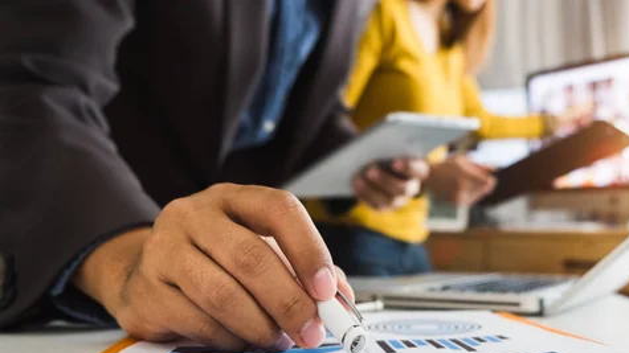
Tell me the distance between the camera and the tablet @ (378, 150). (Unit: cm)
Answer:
82.4 cm
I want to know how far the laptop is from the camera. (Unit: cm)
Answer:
63.8 cm
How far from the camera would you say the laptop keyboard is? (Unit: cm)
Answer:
75.7 cm
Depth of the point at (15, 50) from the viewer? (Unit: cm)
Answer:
60.7 cm
